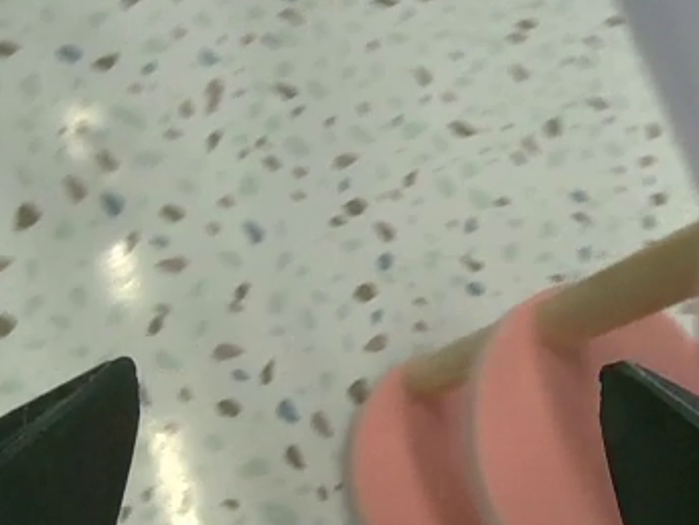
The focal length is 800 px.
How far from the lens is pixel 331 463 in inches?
22.10

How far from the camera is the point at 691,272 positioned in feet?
1.067

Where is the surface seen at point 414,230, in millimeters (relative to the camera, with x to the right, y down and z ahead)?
(53, -26, 653)

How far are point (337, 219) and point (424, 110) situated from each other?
14.2 cm

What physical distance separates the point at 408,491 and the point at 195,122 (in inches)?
12.37

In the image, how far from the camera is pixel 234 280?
1.905ft

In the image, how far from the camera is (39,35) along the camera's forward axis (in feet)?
1.931

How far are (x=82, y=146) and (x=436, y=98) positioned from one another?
306mm

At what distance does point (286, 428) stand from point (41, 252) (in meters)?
0.204

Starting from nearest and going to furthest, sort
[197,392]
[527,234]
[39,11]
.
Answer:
[197,392]
[39,11]
[527,234]

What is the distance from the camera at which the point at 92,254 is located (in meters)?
0.549

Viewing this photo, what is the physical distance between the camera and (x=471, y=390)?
403 millimetres

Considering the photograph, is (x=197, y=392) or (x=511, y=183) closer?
(x=197, y=392)

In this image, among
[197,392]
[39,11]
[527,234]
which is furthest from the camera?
[527,234]

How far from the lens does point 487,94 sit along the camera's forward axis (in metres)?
0.731

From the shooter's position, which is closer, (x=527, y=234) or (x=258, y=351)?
(x=258, y=351)

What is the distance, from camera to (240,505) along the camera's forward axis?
52.8 centimetres

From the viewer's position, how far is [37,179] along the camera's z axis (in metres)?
0.552

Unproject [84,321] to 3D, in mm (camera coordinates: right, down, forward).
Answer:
(-176, 39, 532)

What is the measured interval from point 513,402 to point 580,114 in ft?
1.459

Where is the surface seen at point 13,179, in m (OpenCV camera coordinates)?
(-0.227, -0.056, 0.546)

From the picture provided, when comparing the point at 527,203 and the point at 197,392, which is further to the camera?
the point at 527,203

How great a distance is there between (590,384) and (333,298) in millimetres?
232
